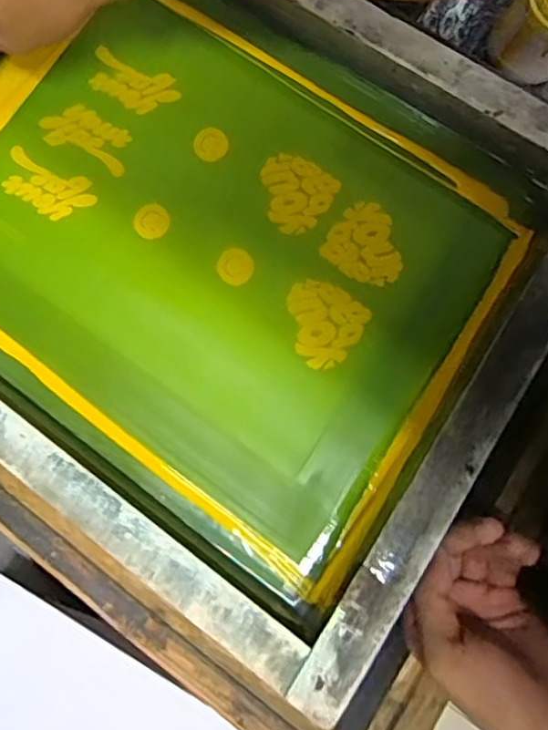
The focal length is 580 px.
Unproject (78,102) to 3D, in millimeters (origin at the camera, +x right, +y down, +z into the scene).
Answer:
(-153, -206, 409)

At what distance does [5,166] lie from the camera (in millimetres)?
401

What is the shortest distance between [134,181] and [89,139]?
0.162ft

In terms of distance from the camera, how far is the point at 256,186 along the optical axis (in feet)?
1.40

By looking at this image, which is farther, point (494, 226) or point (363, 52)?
point (494, 226)

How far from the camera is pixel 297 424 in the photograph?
1.404ft

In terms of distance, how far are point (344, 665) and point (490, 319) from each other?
0.766 ft

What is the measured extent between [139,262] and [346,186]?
0.17m

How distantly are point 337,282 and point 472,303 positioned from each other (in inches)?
3.86

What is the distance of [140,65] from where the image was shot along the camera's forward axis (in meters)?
0.41

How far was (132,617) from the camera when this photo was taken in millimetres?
430

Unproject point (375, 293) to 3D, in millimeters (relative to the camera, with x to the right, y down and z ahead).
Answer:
(71, -56, 434)

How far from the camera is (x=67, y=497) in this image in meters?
0.37

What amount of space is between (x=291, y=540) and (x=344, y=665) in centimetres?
7.0

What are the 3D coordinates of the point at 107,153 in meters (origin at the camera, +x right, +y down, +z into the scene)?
(-0.128, -0.163, 0.412)

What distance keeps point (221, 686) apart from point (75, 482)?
6.76 inches

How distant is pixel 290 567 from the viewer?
1.377 feet

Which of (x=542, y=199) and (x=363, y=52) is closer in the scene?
(x=363, y=52)

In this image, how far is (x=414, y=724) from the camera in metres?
0.45

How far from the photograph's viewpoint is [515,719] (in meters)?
0.38
